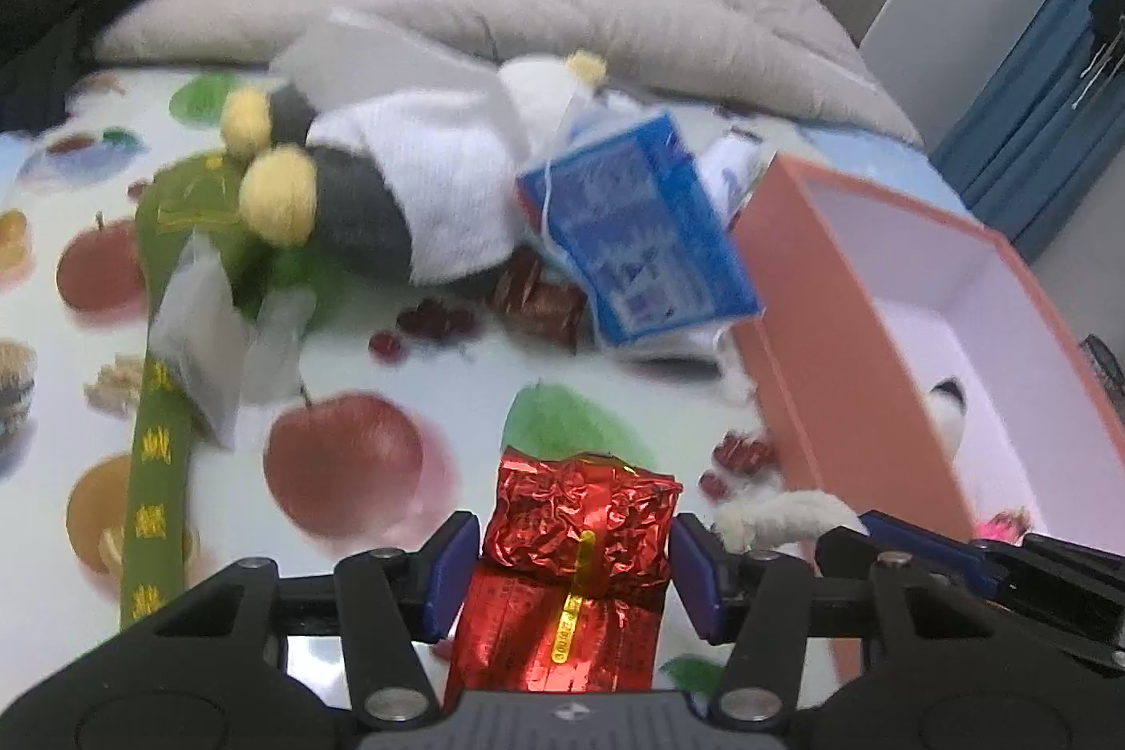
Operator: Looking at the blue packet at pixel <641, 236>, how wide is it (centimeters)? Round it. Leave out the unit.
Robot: 9
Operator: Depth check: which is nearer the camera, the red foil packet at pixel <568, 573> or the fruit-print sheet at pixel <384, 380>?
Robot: red foil packet
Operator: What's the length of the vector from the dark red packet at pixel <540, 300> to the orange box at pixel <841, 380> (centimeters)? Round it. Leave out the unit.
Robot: 19
